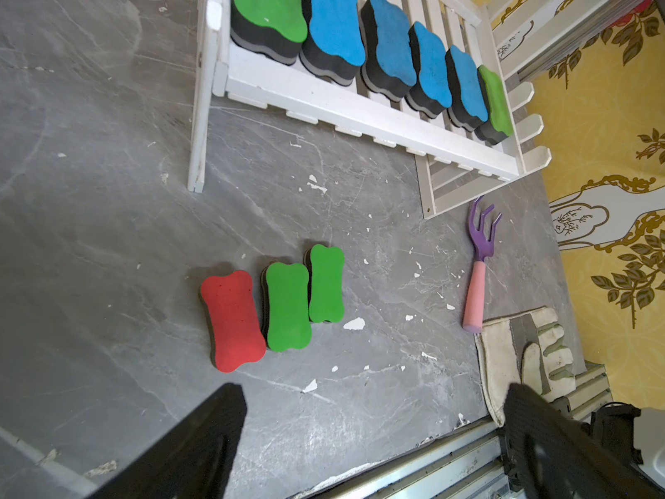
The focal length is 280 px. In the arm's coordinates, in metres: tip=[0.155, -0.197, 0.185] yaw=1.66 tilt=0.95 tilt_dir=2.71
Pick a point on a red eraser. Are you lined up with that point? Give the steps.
Red eraser: pixel (240, 344)
Going straight down, the gripper lands at: (256, 365)
Error right in the picture ≈ -0.015 m
Error up in the picture ≈ 0.015 m
Picture right, in the arm's axes = (cos(yaw), sin(yaw)) = (cos(1.66), sin(1.66)) = (-0.089, 0.996)
Picture up, in the arm's axes = (-sin(yaw), cos(yaw)) = (-0.996, -0.089)
Move = error right · picture right + error up · picture up = -0.015 · (-0.089, 0.996) + 0.015 · (-0.996, -0.089) = (-0.014, -0.016) m
New position = tip + move = (0.155, -0.197) + (-0.014, -0.016) = (0.141, -0.213) m
Length of the move = √((-0.014)² + (-0.016)²) = 0.021 m
Lined up (within 0.02 m)? 0.021 ≥ 0.02, so no
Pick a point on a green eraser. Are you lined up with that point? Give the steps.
Green eraser: pixel (325, 258)
Going straight down, the gripper lands at: (256, 365)
Error right in the picture ≈ 0.056 m
Error up in the picture ≈ 0.090 m
Picture right, in the arm's axes = (cos(yaw), sin(yaw)) = (cos(1.66), sin(1.66)) = (-0.089, 0.996)
Picture up, in the arm's axes = (-sin(yaw), cos(yaw)) = (-0.996, -0.089)
Move = error right · picture right + error up · picture up = 0.056 · (-0.089, 0.996) + 0.090 · (-0.996, -0.089) = (-0.095, 0.048) m
New position = tip + move = (0.155, -0.197) + (-0.095, 0.048) = (0.060, -0.149) m
Length of the move = √((-0.095)² + 0.048²) = 0.106 m
Lined up (within 0.02 m)? 0.106 ≥ 0.02, so no
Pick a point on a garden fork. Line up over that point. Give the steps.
Garden fork: pixel (483, 245)
Going straight down, the gripper lands at: (256, 365)
Error right in the picture ≈ 0.339 m
Error up in the picture ≈ 0.153 m
Picture right, in the arm's axes = (cos(yaw), sin(yaw)) = (cos(1.66), sin(1.66)) = (-0.089, 0.996)
Picture up, in the arm's axes = (-sin(yaw), cos(yaw)) = (-0.996, -0.089)
Move = error right · picture right + error up · picture up = 0.339 · (-0.089, 0.996) + 0.153 · (-0.996, -0.089) = (-0.183, 0.324) m
New position = tip + move = (0.155, -0.197) + (-0.183, 0.324) = (-0.028, 0.127) m
Length of the move = √((-0.183)² + 0.324²) = 0.372 m
Lined up already (within 0.02 m)? 0.372 ≥ 0.02, so no
